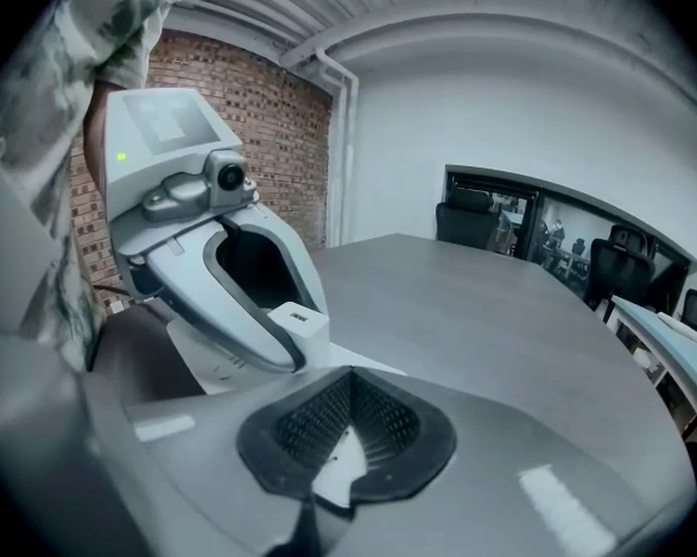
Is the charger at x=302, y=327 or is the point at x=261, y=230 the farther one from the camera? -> point at x=261, y=230
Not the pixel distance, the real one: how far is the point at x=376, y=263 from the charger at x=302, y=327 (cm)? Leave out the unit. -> 36.6
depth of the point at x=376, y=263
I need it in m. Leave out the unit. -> 0.443
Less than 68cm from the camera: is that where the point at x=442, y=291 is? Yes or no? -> yes
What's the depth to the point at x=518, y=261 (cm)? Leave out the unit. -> 60.1
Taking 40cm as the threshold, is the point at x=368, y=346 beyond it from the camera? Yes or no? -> no
